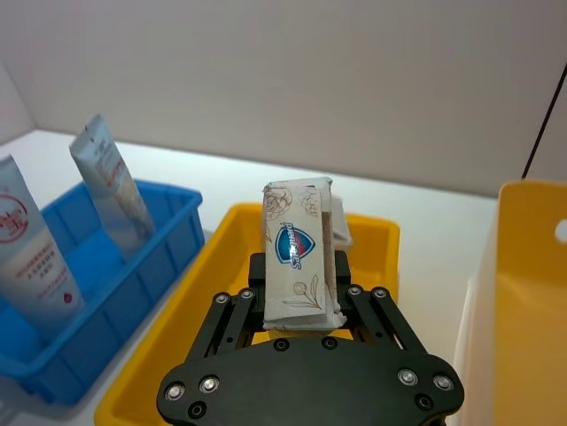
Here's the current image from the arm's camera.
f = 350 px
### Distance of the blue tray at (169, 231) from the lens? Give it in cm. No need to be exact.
35

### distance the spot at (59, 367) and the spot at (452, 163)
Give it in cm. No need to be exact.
49

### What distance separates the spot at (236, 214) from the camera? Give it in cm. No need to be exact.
37

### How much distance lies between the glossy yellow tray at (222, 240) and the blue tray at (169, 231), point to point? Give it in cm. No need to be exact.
6

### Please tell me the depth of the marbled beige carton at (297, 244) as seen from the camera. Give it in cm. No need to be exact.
14

